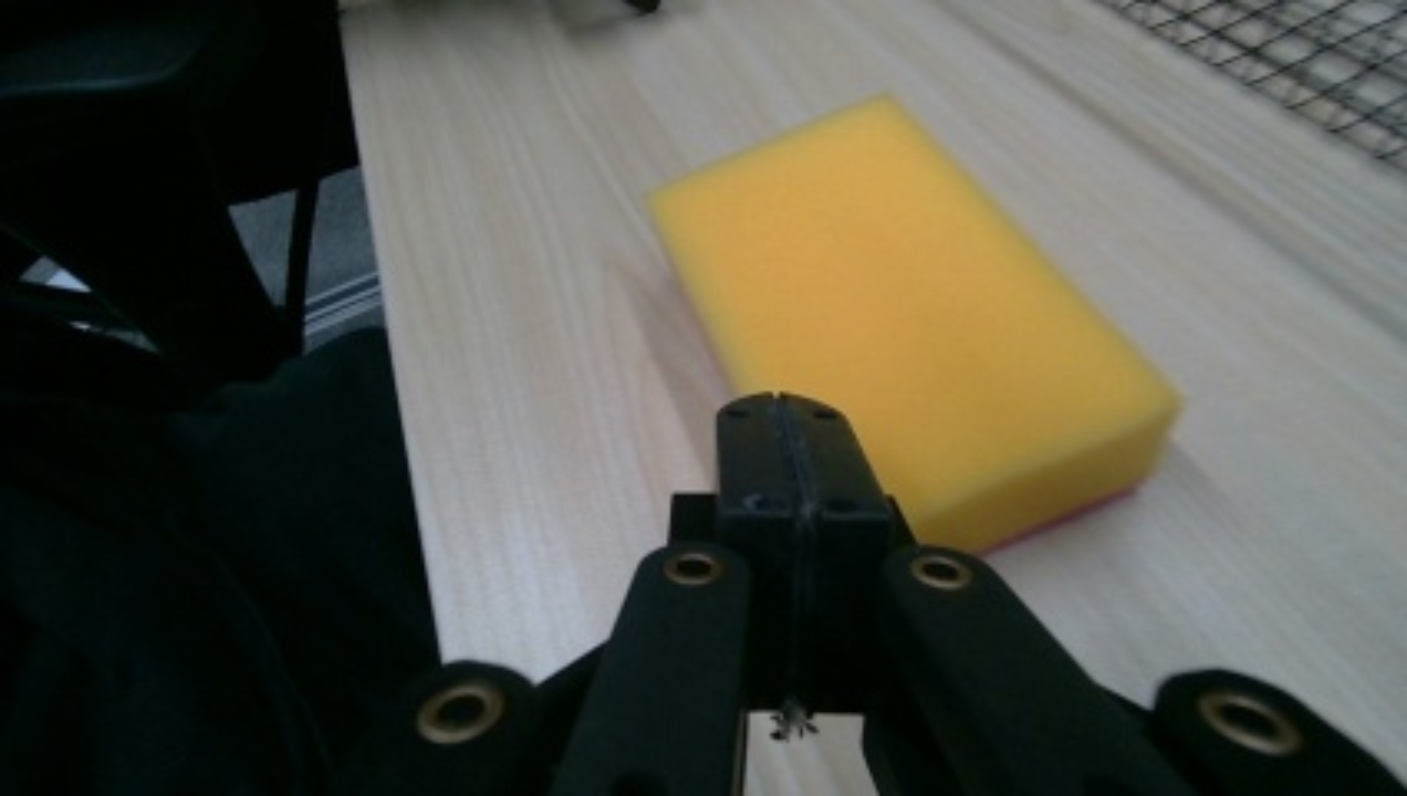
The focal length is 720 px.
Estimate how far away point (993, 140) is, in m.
0.212
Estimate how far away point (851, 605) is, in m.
0.077
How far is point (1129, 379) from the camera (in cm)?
13.0
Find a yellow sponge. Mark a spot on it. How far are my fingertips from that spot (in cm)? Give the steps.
Where the fingertips would meet: at (758, 453), depth ≈ 11.2 cm
Yellow sponge: at (887, 306), depth ≈ 15.0 cm
Ahead = object depth - fingertip depth = 15.0 - 11.2 = 3.8 cm
Right of the fingertips ≈ 3.0 cm
Down from the fingertips ≈ -2.8 cm
Distance = sqrt(ahead^2 + right^2 + down^2) = sqrt(3.8^2 + 3.0^2 + (-2.8)^2) = 5.6 cm
